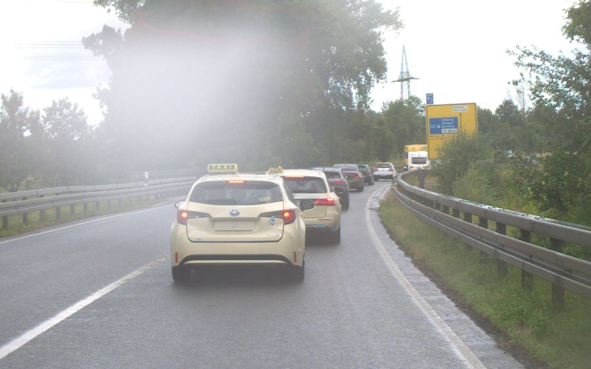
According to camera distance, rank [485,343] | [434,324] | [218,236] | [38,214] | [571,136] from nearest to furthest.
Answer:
[485,343]
[434,324]
[218,236]
[571,136]
[38,214]

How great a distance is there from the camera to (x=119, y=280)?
18.2m

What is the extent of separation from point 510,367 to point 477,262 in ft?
29.2

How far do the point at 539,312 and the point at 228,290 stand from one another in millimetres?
5545

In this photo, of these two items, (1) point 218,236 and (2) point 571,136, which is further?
(2) point 571,136

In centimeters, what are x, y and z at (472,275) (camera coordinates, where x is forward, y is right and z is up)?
(1781, 234, -120)

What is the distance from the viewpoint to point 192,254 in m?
17.1

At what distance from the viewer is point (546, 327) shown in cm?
1139

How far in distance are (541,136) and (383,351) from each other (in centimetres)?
1481

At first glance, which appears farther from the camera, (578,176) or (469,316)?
(578,176)

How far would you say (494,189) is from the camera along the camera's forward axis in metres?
46.8

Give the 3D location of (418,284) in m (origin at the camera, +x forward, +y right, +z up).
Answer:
(17.84, 1.63, -1.31)

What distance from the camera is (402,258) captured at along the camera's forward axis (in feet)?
73.8

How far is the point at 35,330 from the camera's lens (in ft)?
41.8

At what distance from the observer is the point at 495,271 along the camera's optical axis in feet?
61.3

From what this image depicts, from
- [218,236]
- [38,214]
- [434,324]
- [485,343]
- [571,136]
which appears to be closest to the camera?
[485,343]

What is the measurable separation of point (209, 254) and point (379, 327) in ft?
14.4

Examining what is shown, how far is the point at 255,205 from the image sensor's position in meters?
17.0

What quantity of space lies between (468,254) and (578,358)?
1067 centimetres

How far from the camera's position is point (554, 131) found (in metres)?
24.6

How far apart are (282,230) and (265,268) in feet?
1.82

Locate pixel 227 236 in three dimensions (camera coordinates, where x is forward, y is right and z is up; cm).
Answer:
(1697, -85, -65)
